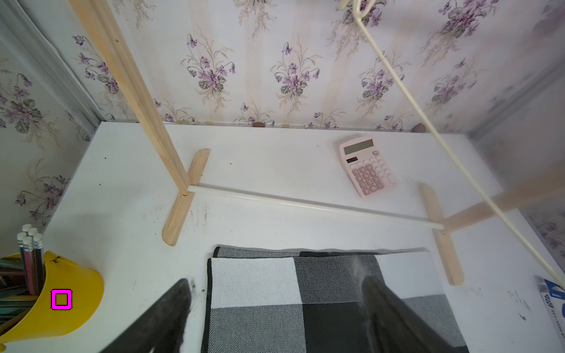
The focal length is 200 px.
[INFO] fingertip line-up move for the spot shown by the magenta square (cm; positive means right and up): [-29.5, -17.6]
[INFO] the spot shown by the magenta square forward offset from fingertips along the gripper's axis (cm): 10.6
